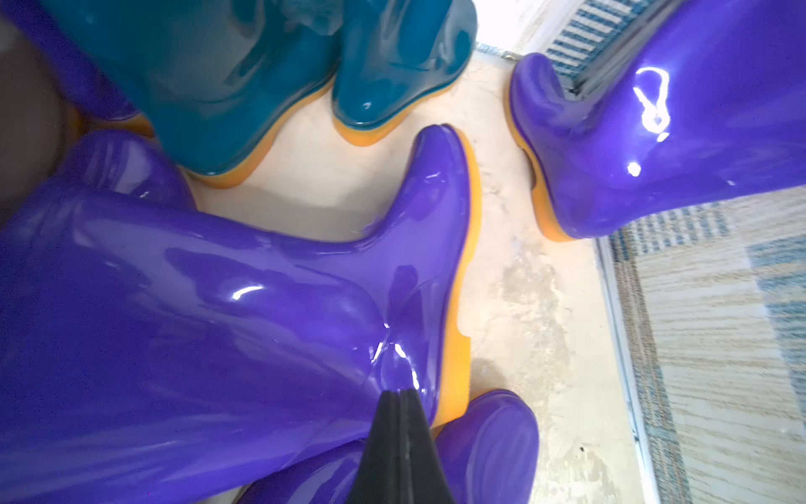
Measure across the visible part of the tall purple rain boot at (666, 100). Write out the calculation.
True size ≈ 13.0 cm
Edges: (651, 39), (693, 204)
Size in the image = √((693 − 651)² + (204 − 39)²) = 170 px
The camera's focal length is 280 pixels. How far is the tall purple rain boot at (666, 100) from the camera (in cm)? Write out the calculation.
Distance from the camera = focal length × true size / size in the image = 280 × 13.0 / 170 = 21.4 cm
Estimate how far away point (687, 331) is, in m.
0.366
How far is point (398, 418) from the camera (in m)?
0.081
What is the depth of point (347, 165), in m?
0.265
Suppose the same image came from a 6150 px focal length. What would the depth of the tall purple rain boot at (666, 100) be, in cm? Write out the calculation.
Distance from the camera = focal length × true size / size in the image = 6150 × 13.0 / 170 = 470.3 cm
